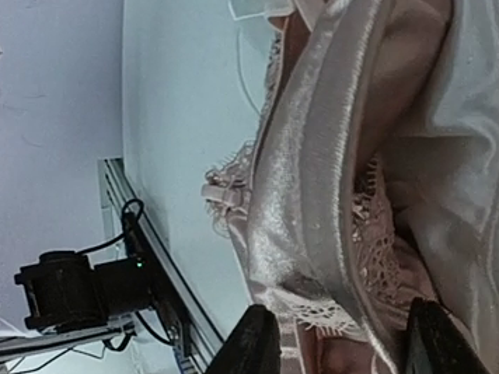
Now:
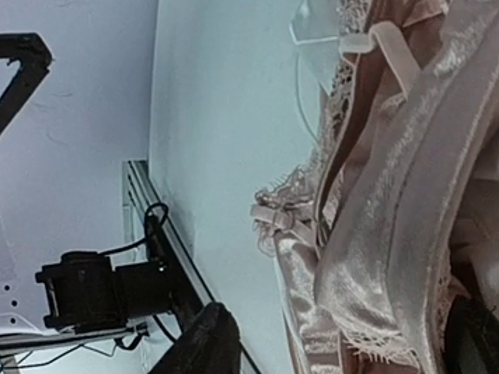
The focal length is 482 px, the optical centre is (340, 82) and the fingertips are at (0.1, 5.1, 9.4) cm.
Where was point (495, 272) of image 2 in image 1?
[435, 235]
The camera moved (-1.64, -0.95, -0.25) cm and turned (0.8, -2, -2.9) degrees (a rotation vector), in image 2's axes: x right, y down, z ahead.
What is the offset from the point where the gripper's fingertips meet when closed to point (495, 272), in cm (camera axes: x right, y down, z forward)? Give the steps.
In image 1: (435, 235)
Lens distortion: too large to triangulate
Estimated depth ≈ 11.0 cm
Right of the camera ≈ 3.9 cm
Down from the camera ≈ 4.7 cm
Offset = (right, down, depth) − fingertips = (3.9, 4.7, 11.0) − (0.1, 5.1, 9.4) = (3.8, -0.4, 1.6) cm
Would closing now pinch that exact spot? no
